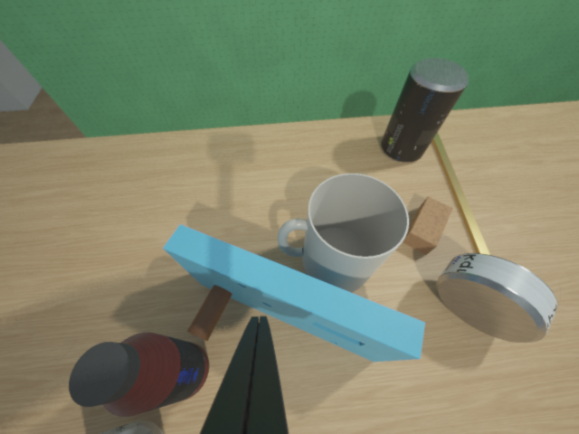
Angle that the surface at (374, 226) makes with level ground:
90°
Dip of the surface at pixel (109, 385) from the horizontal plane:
0°
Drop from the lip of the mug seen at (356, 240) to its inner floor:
10.2 cm
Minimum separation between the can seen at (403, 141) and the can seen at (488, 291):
16.6 cm
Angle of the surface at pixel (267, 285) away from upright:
90°
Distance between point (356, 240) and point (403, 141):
15.9 cm
